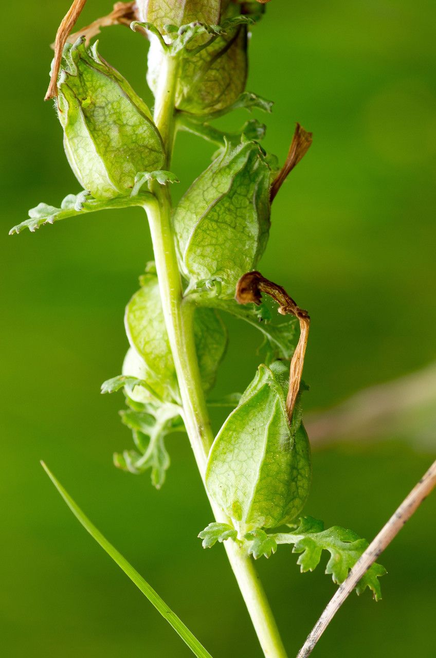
Query: how wide the green seed pod located at (x=260, y=456) is?
Result: 0.7 centimeters
